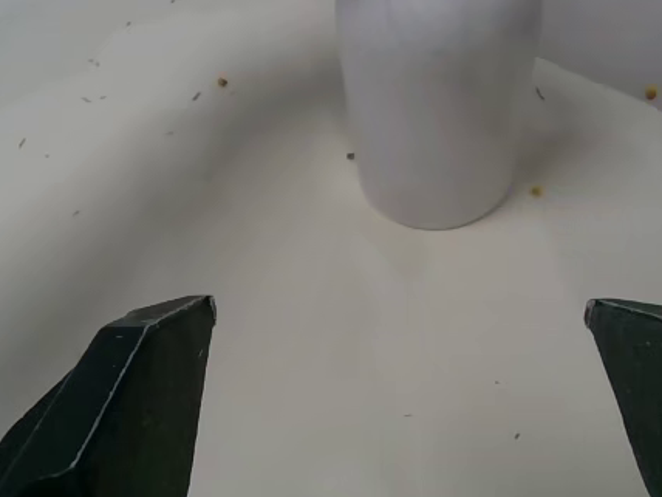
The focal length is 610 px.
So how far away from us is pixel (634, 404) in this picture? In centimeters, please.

8.7

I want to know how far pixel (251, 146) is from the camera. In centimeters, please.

33.3

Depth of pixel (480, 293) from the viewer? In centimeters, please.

26.9

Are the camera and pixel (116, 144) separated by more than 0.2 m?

Yep.

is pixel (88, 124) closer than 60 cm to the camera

Yep.

